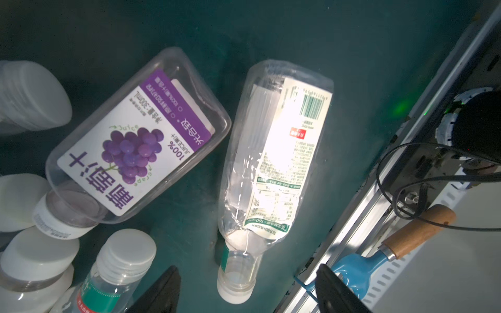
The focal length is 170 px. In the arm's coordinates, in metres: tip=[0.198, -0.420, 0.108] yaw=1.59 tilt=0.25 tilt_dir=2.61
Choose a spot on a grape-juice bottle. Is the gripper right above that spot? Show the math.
Grape-juice bottle: at (136, 141)
Spot straight below the gripper: (237, 217)
Offset right in the image ~ -0.069 m
Offset up in the image ~ 0.061 m
Image right, in the arm's axes = (cos(yaw), sin(yaw)) = (cos(1.59), sin(1.59)) = (-0.019, 1.000)
Image up, in the arm's axes = (-sin(yaw), cos(yaw)) = (-1.000, -0.019)
Move = offset right * image right + offset up * image up = -0.069 * (-0.019, 1.000) + 0.061 * (-1.000, -0.019) = (-0.060, -0.070) m
New position = tip + move = (0.198, -0.420) + (-0.060, -0.070) = (0.138, -0.490) m
Length of the move = sqrt((-0.060)**2 + (-0.070)**2) = 0.092 m
Lined up (within 0.02 m)? 0.092 >= 0.02, so no
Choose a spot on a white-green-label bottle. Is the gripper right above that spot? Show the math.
White-green-label bottle: at (270, 167)
Spot straight below the gripper: (237, 217)
Offset right in the image ~ 0.025 m
Offset up in the image ~ 0.042 m
Image right, in the arm's axes = (cos(yaw), sin(yaw)) = (cos(1.59), sin(1.59)) = (-0.019, 1.000)
Image up, in the arm's axes = (-sin(yaw), cos(yaw)) = (-1.000, -0.019)
Move = offset right * image right + offset up * image up = 0.025 * (-0.019, 1.000) + 0.042 * (-1.000, -0.019) = (-0.042, 0.024) m
New position = tip + move = (0.198, -0.420) + (-0.042, 0.024) = (0.156, -0.396) m
Length of the move = sqrt((-0.042)**2 + 0.024**2) = 0.048 m
Lined up (within 0.02 m)? 0.048 >= 0.02, so no
